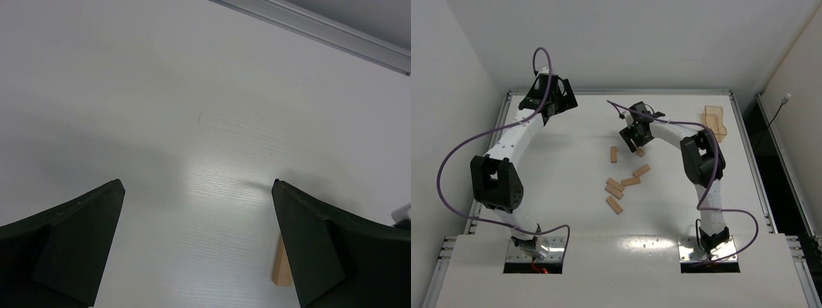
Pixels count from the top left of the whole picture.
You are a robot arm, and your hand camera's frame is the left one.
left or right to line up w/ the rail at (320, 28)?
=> right
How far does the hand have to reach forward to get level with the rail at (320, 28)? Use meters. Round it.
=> ~0.34 m
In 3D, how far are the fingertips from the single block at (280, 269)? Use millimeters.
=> ~293 mm
